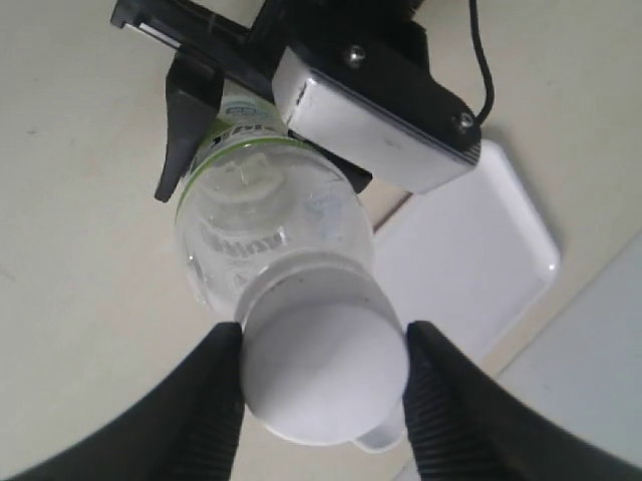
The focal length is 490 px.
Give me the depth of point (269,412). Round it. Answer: approx. 8 centimetres
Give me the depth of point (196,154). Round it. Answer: approx. 21 centimetres
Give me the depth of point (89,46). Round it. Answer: approx. 27 centimetres
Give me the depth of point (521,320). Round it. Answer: approx. 51 centimetres
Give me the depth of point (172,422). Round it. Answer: approx. 7 centimetres
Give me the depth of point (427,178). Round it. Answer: approx. 17 centimetres
